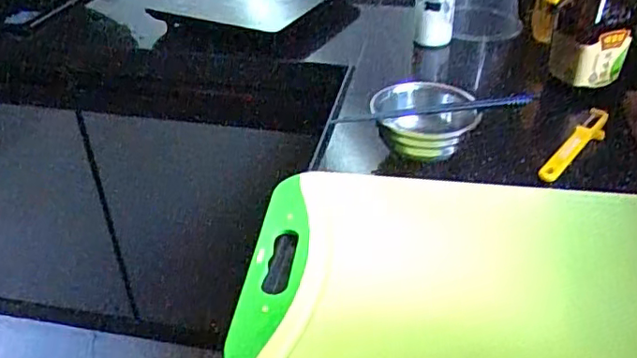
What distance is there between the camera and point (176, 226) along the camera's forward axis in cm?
143.8

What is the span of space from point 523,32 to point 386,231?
0.56m

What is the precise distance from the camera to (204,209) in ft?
4.40

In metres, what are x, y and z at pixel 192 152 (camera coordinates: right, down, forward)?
(-0.251, -0.053, 1.186)

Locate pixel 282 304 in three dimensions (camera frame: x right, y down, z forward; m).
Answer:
(-0.032, 0.112, 0.534)

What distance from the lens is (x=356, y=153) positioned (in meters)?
0.77

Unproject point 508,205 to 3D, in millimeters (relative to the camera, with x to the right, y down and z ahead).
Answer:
(218, 31, 683)

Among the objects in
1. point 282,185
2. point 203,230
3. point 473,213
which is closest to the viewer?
point 282,185

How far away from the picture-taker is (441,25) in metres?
1.00

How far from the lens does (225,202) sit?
132.6cm

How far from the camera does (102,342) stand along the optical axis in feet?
5.16

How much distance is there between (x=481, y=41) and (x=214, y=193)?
63.2 centimetres

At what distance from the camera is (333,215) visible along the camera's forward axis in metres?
0.69

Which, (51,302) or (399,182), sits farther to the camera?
(51,302)

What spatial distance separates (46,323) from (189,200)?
680 mm

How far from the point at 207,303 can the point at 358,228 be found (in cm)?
99.5

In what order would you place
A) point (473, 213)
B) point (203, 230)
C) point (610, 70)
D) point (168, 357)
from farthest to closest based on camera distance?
point (168, 357) → point (203, 230) → point (610, 70) → point (473, 213)

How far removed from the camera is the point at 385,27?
989 millimetres

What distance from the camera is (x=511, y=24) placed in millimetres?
1046

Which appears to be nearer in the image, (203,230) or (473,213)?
(473,213)

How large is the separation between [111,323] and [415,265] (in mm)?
1255

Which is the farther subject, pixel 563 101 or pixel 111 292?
pixel 111 292

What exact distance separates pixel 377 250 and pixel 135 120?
0.66 metres
